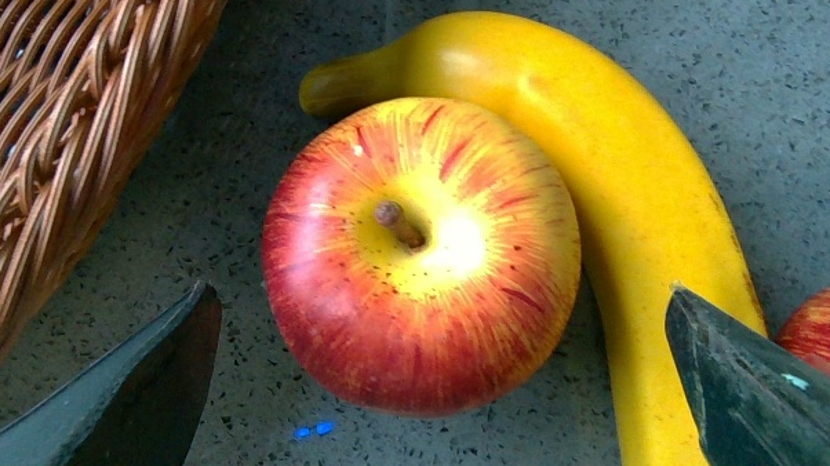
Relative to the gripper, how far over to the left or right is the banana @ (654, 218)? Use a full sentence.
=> The arm's lateral step to align the jaws with the banana @ (654, 218) is 57 mm to the right.
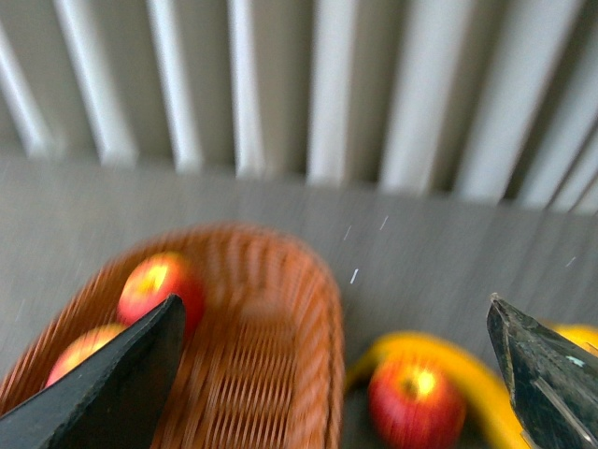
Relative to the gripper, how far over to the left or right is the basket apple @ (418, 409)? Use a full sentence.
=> The arm's lateral step to align the jaws with the basket apple @ (418, 409) is 70 mm to the right.
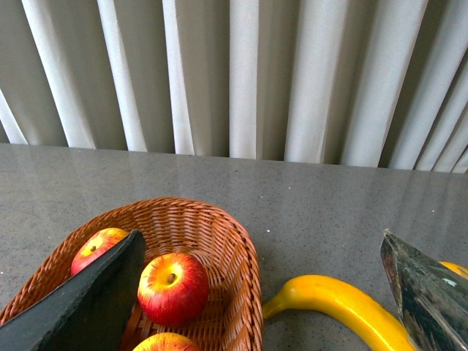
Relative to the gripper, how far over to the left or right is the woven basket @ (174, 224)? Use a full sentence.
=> The arm's lateral step to align the jaws with the woven basket @ (174, 224) is 92 mm to the left.
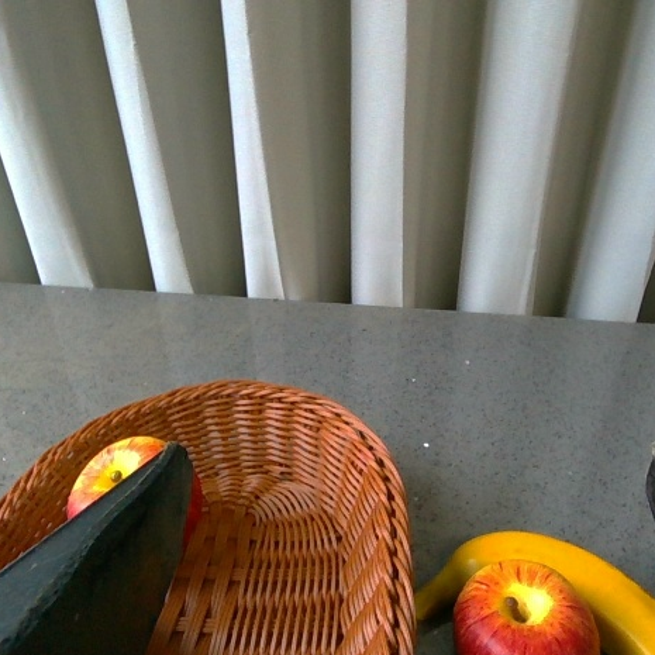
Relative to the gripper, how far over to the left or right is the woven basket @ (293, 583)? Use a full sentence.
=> The arm's lateral step to align the jaws with the woven basket @ (293, 583) is 50 mm to the left.
